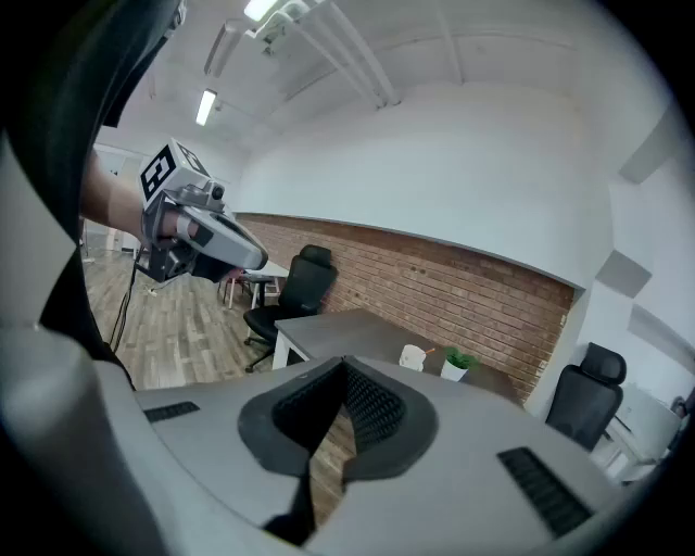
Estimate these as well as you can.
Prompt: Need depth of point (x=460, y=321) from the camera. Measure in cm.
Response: 94.4

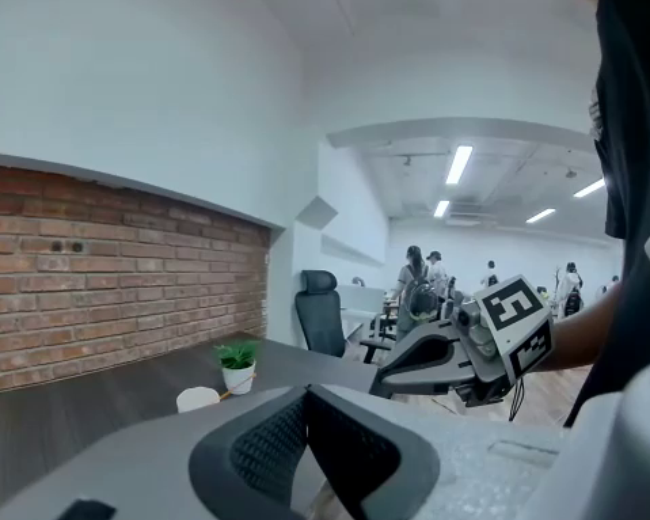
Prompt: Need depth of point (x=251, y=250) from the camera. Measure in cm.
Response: 121.8

